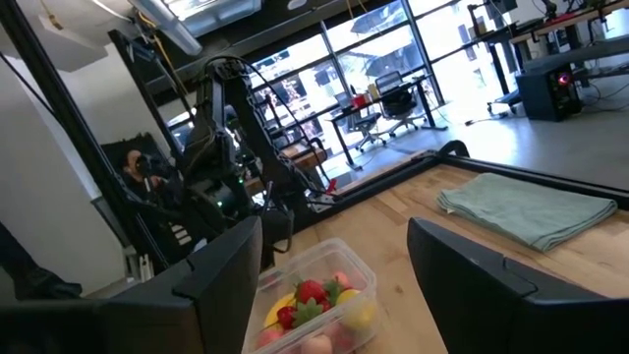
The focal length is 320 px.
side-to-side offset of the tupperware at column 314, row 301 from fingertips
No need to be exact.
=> left: 1 cm
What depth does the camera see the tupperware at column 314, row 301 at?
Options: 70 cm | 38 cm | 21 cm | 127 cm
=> 38 cm
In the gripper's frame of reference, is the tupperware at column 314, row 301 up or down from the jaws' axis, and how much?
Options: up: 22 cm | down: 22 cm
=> down: 22 cm
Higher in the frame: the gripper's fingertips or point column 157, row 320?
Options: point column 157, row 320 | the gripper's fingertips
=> the gripper's fingertips
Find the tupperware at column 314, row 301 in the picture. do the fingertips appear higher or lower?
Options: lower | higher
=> higher
